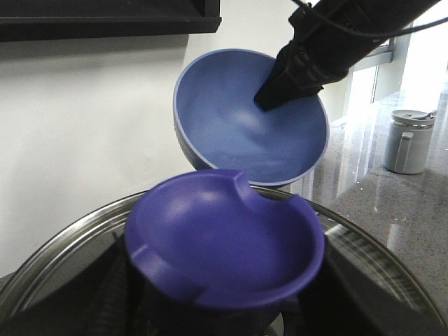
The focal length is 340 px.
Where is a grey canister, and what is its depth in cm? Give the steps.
Pixel: (411, 126)
Edges: (403, 173), (414, 111)
Apparent size = sqrt((414 - 403)^2 + (173 - 111)^2) = 63 px
True size ≈ 13.8 cm
Distance from the camera = focal length * true size / apparent size = 340 * 13.8 / 63 = 74.5 cm
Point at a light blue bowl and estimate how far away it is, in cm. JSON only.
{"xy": [277, 145], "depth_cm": 35.2}
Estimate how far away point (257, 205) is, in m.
0.120
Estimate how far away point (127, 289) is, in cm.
9.9
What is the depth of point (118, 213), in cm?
17.5
